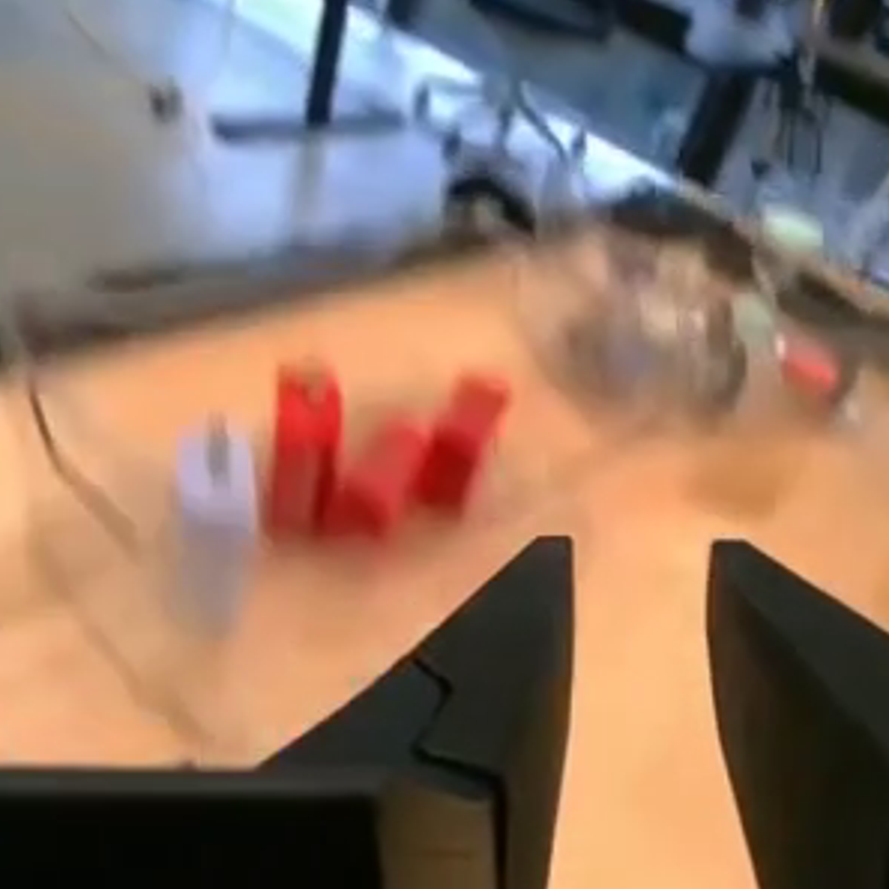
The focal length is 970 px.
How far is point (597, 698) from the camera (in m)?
0.409
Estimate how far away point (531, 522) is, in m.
0.493
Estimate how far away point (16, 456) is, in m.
0.418
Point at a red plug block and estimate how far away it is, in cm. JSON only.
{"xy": [471, 414], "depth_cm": 46.7}
